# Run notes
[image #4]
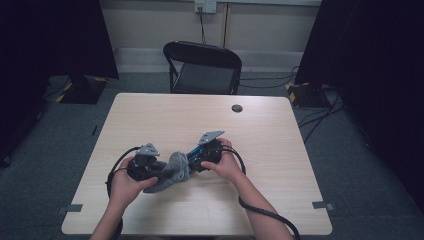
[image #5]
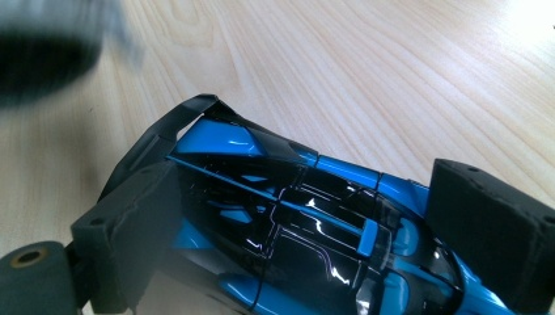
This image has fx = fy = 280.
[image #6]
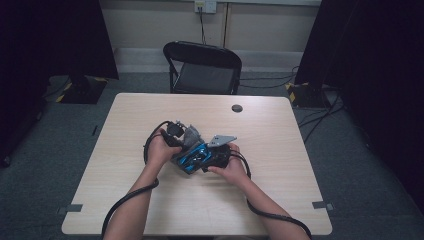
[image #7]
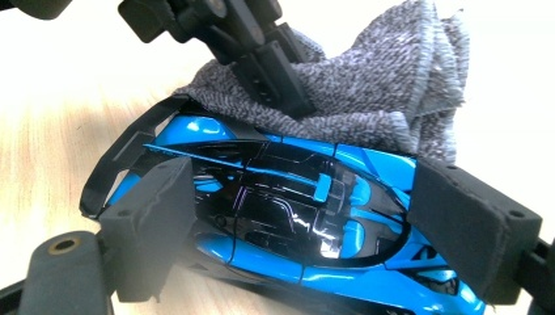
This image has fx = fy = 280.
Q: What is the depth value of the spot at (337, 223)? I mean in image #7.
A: 0.095 meters.
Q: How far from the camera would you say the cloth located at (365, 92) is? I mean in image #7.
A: Close to 0.121 meters.
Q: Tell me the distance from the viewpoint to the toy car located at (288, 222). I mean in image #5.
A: 0.087 meters or so.
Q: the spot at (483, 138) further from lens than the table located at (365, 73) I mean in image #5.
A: no
